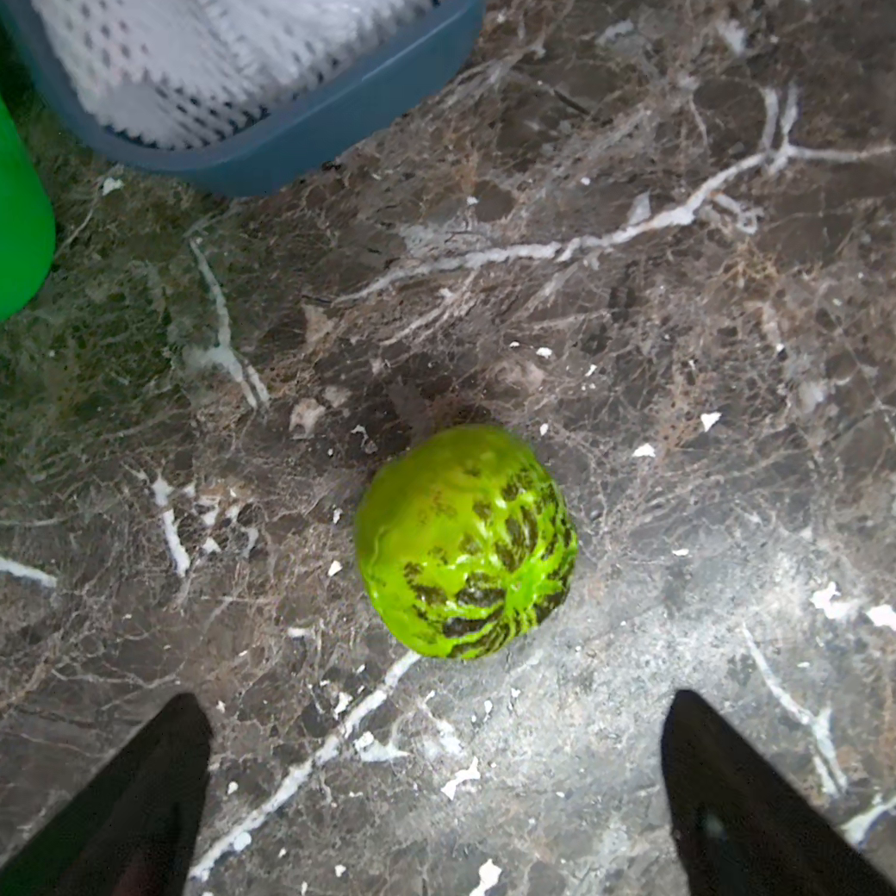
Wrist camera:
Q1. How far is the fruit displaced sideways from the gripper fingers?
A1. Should be 10 millimetres right.

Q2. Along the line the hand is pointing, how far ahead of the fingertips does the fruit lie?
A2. About 69 millimetres.

